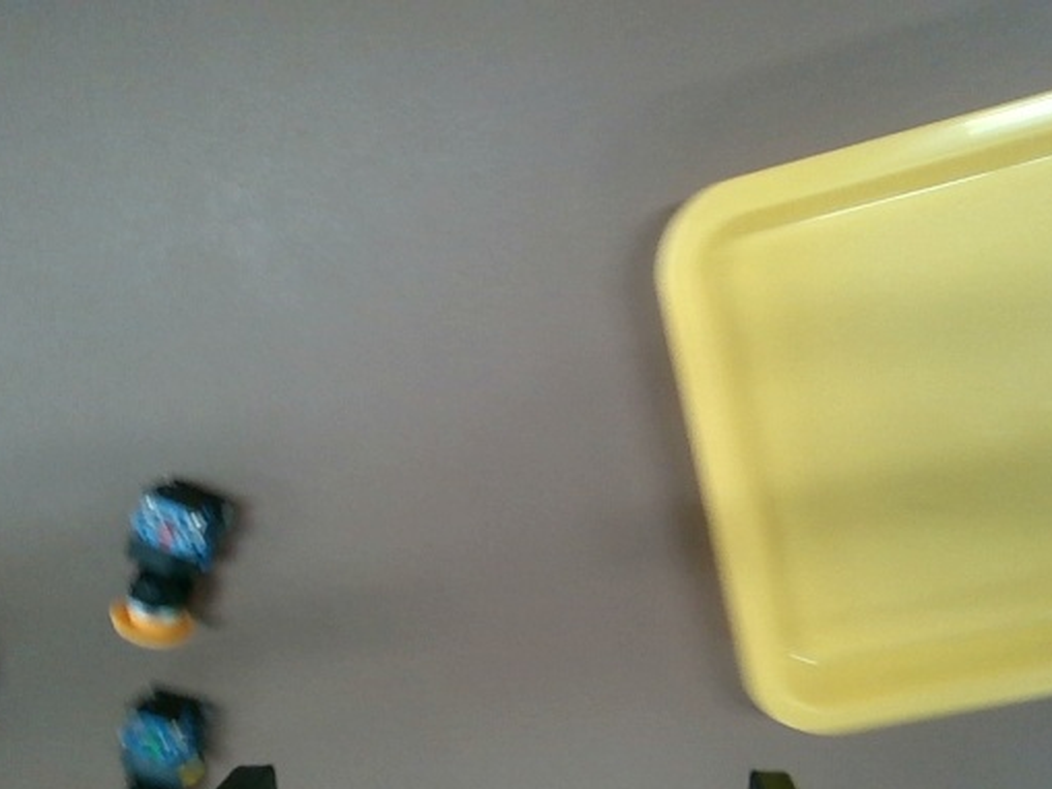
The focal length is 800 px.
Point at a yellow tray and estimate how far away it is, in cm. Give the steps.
Pixel: (982, 414)
Edges: (934, 124), (1045, 695)
Size in the image = √((1045 - 934)² + (695 - 124)²) = 582 px
Actual size ≈ 26.7 cm
Distance from the camera = focal length · actual size / size in the image = 800 · 26.7 / 582 = 36.7 cm
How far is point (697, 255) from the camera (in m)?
0.34
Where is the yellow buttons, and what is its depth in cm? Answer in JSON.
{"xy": [156, 767], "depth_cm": 42.7}
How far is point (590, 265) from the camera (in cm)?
36.3
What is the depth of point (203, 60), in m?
0.35
